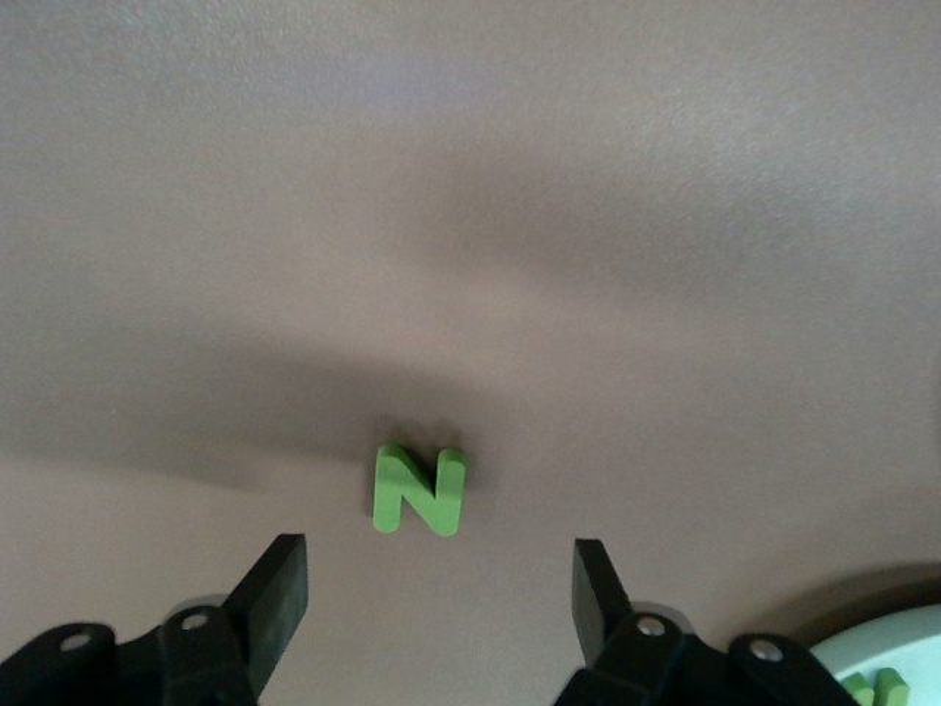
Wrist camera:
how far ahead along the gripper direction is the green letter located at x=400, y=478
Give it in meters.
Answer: 0.027m
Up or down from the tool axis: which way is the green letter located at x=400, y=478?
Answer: up
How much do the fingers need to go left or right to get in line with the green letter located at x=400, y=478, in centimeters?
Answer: left: 1.5cm
